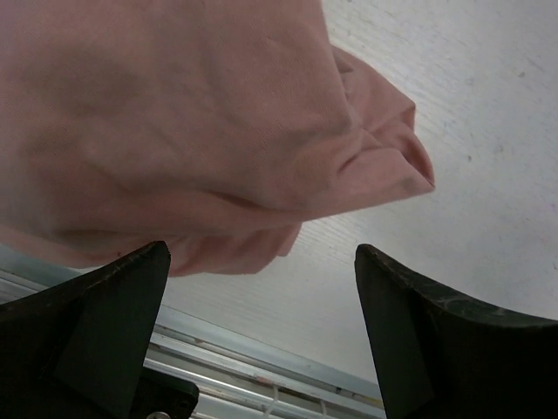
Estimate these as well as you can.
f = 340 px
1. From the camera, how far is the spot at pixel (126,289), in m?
0.110 metres
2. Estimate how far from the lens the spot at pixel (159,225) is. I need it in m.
0.176 metres
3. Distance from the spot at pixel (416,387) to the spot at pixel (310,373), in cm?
22.5 centimetres
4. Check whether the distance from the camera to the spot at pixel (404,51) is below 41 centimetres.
yep
